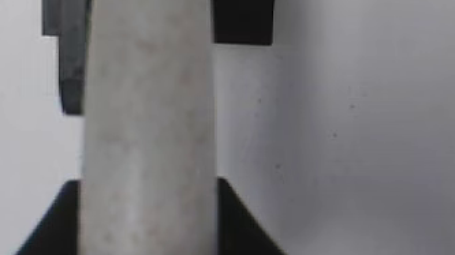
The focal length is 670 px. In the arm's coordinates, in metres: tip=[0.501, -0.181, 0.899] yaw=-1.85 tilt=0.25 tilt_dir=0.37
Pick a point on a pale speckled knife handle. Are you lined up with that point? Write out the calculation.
Pale speckled knife handle: pixel (149, 64)
Where the gripper would land: (147, 233)
Offset right in the image ~ 0.005 m
Offset up in the image ~ 0.038 m
Image right, in the arm's axes = (cos(yaw), sin(yaw)) = (cos(-1.85), sin(-1.85)) = (-0.276, -0.961)
Image up, in the arm's axes = (-sin(yaw), cos(yaw)) = (0.961, -0.276)
Move = offset right * image right + offset up * image up = 0.005 * (-0.276, -0.961) + 0.038 * (0.961, -0.276) = (0.035, -0.015) m
New position = tip + move = (0.501, -0.181) + (0.035, -0.015) = (0.536, -0.196) m
Distance to move = sqrt(0.035**2 + (-0.015)**2) = 0.038 m
Lined up (within 0.02 m)? 0.038 >= 0.02, so no
